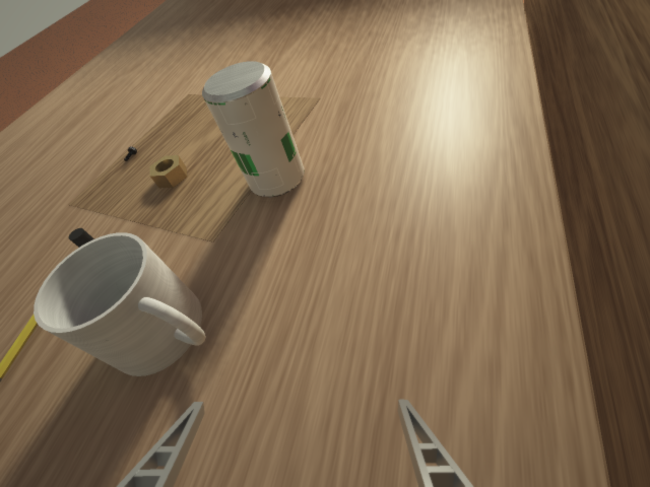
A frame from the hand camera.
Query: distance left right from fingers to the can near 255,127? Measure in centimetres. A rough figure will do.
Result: Left 5cm
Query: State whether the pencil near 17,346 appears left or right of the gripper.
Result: Left
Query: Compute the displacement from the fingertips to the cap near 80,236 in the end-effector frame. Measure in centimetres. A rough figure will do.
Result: Left 25cm, up 1cm, forward 25cm
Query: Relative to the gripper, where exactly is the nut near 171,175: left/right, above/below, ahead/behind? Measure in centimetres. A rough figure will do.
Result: Left 18cm, up 7cm, forward 32cm
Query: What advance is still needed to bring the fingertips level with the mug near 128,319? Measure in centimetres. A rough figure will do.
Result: 10cm
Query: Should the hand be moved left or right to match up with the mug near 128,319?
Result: Left
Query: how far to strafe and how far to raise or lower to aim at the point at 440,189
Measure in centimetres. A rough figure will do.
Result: Right 12cm, up 7cm
